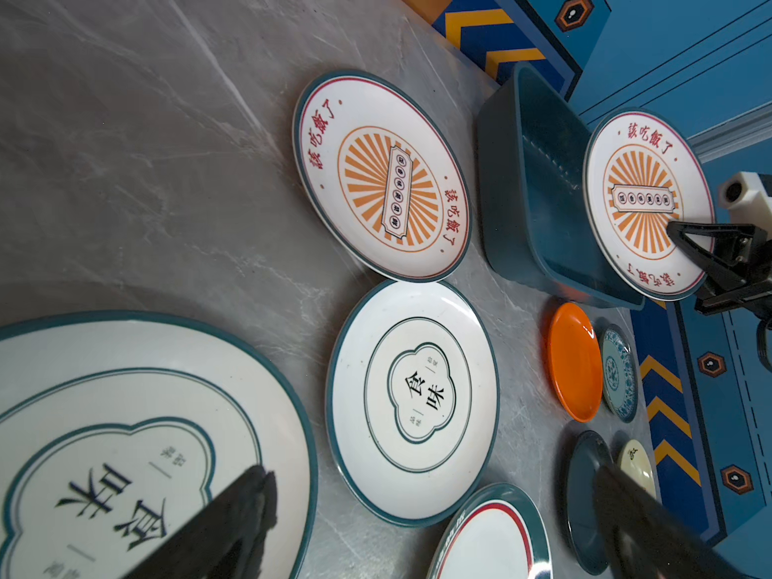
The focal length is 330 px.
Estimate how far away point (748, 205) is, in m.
0.361
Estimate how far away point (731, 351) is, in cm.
65.0
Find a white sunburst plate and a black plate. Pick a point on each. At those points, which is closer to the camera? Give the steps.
White sunburst plate: pixel (645, 185), depth ≈ 33.9 cm
Black plate: pixel (589, 454), depth ≈ 44.6 cm
Comparison: 33.9 < 44.6
Answer: white sunburst plate
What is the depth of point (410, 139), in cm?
33.2
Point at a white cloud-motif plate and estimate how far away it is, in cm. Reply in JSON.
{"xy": [413, 371], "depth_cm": 28.0}
